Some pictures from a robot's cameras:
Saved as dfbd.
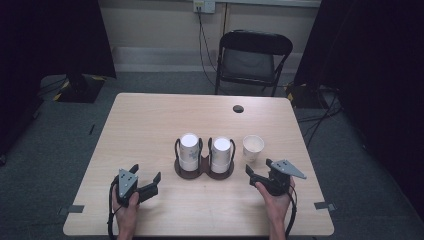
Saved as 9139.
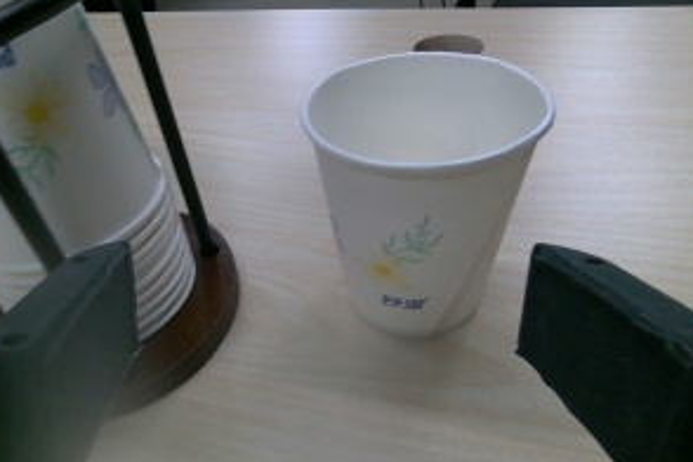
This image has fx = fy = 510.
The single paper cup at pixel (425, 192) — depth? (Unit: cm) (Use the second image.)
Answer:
Somewhere near 13 centimeters.
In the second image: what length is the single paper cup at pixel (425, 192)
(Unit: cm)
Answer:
About 9 centimeters.
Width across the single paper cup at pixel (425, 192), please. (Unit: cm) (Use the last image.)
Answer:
My estimate is 6 centimeters.
